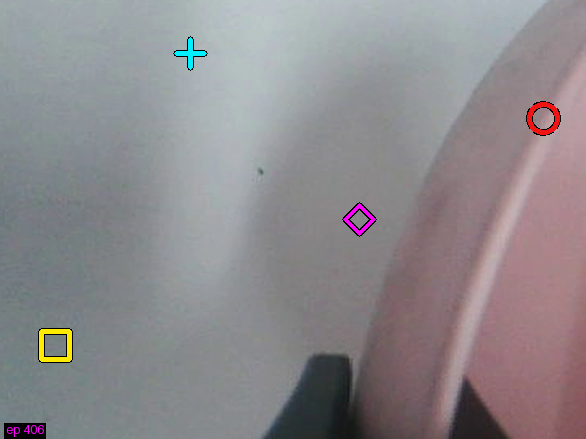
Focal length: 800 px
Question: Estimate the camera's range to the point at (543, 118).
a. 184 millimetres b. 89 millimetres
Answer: b

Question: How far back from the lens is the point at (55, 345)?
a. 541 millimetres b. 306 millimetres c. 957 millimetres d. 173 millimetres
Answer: d

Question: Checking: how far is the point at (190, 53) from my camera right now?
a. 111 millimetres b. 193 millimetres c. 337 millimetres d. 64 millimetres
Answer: b

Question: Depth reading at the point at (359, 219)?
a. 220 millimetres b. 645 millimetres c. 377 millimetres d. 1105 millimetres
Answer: a

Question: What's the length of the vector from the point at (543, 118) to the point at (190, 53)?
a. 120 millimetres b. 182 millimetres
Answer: a

